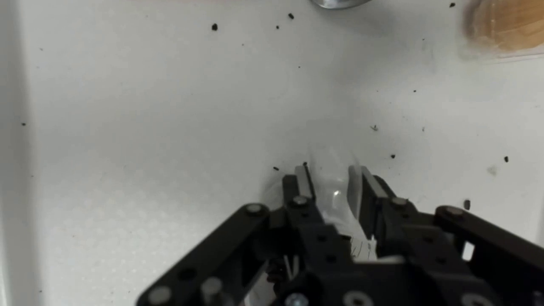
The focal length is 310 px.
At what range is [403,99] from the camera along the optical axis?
9.64 inches

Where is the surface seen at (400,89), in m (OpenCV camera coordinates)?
(0.101, -0.050, 0.244)

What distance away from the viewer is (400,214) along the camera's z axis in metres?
0.119

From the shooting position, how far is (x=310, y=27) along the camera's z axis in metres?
0.232

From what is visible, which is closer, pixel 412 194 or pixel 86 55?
pixel 86 55

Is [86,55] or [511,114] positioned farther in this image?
[511,114]

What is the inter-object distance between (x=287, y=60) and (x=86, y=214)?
0.650 feet

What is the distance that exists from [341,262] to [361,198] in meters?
0.062

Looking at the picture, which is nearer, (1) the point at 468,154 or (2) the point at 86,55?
(2) the point at 86,55

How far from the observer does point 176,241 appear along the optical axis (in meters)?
0.256

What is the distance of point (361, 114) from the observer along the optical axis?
24.5cm

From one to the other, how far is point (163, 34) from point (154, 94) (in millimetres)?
44

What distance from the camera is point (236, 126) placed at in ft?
0.791

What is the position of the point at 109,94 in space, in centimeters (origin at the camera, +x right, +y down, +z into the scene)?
(-12.0, -4.4, 23.1)

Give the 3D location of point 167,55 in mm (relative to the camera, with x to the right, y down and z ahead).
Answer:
(-76, -72, 229)

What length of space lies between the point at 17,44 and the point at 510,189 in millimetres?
398

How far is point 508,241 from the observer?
0.104 metres

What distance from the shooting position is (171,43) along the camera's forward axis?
227 mm

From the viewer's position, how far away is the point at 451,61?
24.3 centimetres

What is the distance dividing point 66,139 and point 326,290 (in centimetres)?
23.6

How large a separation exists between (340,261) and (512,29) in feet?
0.701
